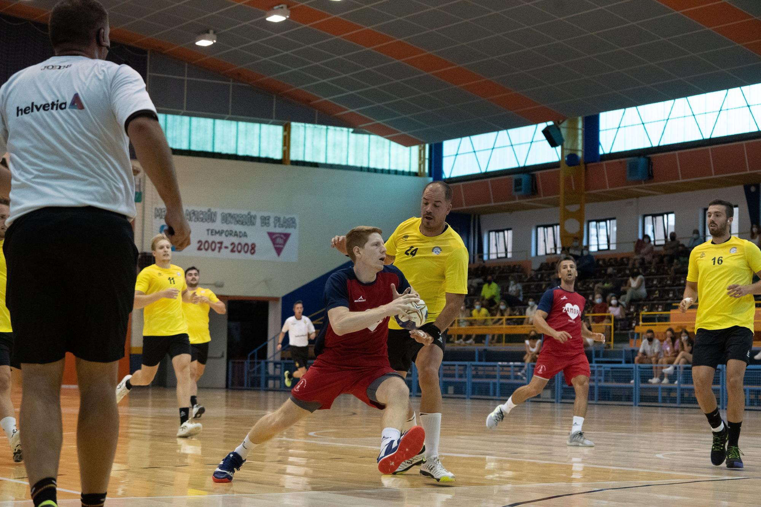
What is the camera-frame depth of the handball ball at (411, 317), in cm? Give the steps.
Opposite edges: (399, 326), (427, 307)
True size parallel to the image plane ≈ 18.9 cm
Apparent size = √((427 - 399)² + (326 - 307)²) = 34 px
Focal length ≈ 910 px
Depth = focal length · true size / apparent size = 910 · 18.9 / 34 = 505.9 cm
